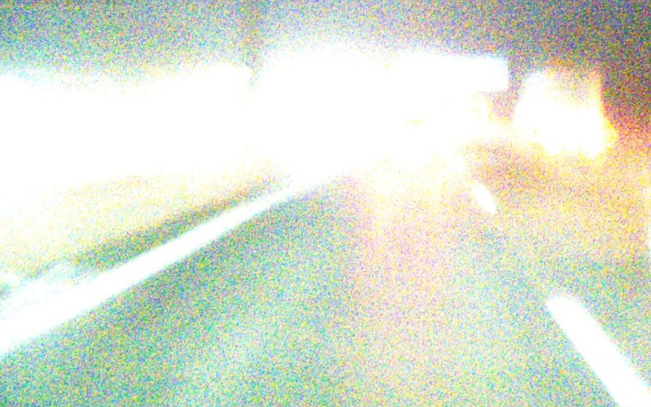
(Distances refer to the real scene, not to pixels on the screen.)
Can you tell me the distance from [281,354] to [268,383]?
815mm

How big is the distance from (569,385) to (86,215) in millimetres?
8735

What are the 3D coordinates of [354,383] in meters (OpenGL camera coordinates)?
(0.17, -1.00, -7.71)

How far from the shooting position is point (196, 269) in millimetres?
13723

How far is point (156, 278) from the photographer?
13.1 m

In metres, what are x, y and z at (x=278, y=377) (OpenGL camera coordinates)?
(-0.27, -0.98, -7.87)

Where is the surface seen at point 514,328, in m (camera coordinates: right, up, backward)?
(1.39, -0.87, -9.57)

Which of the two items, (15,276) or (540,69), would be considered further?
(540,69)

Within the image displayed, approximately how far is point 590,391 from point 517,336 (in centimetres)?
178

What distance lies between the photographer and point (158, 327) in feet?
31.6

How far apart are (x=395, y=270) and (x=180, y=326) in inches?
143

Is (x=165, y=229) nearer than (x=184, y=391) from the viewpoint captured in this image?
No

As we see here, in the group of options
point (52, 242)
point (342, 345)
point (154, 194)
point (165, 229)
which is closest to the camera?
point (342, 345)

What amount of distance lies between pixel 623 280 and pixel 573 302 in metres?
1.79

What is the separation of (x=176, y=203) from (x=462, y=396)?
13.3 meters

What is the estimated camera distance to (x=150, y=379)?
7.81m

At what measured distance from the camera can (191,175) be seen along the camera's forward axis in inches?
884

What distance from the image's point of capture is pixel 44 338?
9.44 meters

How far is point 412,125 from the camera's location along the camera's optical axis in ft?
112

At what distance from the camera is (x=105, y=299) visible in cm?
1124

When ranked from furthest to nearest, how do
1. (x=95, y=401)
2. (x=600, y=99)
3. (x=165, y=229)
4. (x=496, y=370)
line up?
(x=600, y=99) > (x=165, y=229) > (x=496, y=370) > (x=95, y=401)

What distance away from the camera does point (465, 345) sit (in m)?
8.92
